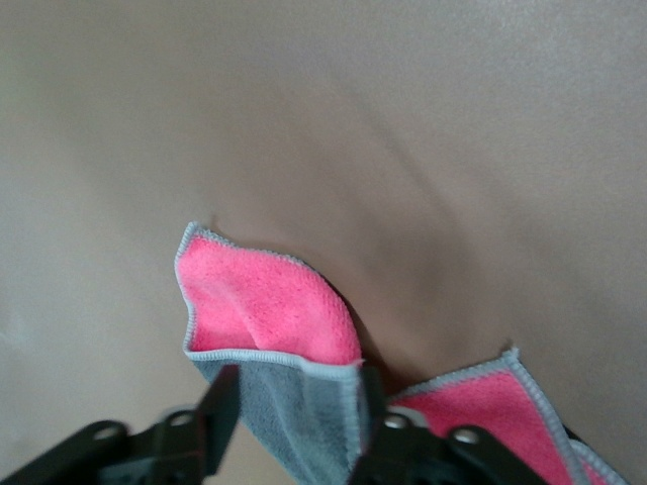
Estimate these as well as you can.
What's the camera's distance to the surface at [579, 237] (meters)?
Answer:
Roughly 0.136 m.
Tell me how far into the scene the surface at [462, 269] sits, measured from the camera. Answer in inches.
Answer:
About 6.2 in from the camera.
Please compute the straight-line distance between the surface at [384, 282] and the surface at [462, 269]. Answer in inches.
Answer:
The distance is about 1.4 in.
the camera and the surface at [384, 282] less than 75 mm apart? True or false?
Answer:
False
